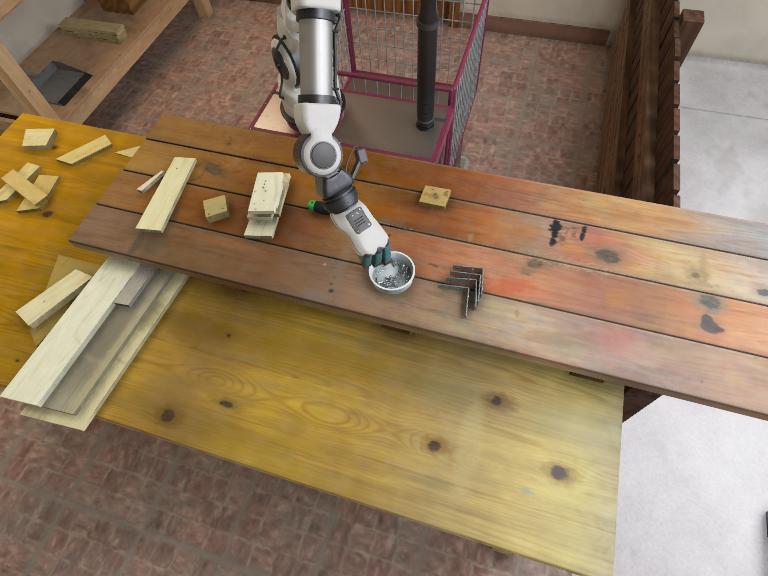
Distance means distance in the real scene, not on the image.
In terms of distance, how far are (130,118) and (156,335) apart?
206.7 cm

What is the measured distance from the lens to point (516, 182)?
113.3cm

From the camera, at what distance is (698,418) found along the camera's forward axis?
1.694m

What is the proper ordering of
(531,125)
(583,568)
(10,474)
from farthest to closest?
(531,125) > (10,474) > (583,568)

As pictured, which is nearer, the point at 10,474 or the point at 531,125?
the point at 10,474

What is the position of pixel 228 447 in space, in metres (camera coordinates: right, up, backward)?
(-0.307, -0.315, -0.955)

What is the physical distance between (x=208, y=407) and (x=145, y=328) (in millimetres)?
249

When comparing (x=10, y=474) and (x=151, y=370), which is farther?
(x=10, y=474)

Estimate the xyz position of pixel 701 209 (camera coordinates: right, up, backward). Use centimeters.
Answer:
(141.2, 34.9, -214.8)

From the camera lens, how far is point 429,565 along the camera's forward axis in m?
1.511

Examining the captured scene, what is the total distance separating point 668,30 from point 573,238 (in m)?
1.237

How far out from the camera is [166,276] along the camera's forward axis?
44.83 inches

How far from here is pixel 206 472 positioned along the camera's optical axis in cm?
168.5

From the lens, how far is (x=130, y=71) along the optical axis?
2.859 m

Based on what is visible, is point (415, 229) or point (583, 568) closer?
point (583, 568)

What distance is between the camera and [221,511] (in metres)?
1.619

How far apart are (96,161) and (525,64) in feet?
7.486

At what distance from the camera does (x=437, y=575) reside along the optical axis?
149.7 centimetres

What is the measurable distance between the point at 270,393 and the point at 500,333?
48.6 cm

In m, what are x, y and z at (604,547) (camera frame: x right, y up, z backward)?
(0.382, -0.450, -0.838)

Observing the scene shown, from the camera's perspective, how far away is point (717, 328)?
36.42 inches

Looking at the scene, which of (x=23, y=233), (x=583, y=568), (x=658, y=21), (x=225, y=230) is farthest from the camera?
(x=658, y=21)

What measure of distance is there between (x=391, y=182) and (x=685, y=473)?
4.559 feet
